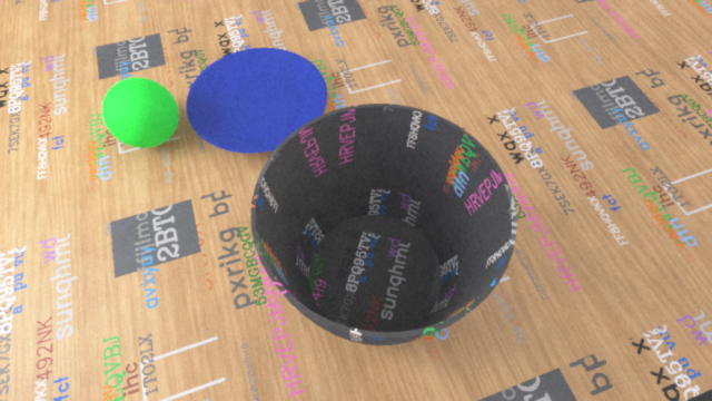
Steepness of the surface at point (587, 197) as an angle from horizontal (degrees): 0
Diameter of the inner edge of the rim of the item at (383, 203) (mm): 157
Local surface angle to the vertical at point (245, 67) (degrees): 67
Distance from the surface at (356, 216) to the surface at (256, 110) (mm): 165
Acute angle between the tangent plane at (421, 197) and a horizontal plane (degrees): 77
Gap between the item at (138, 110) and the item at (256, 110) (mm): 9
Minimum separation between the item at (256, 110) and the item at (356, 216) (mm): 87
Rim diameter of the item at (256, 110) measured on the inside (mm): 140
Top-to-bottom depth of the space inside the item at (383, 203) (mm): 120
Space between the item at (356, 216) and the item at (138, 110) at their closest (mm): 165
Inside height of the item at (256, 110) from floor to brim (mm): 11
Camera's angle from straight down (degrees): 30
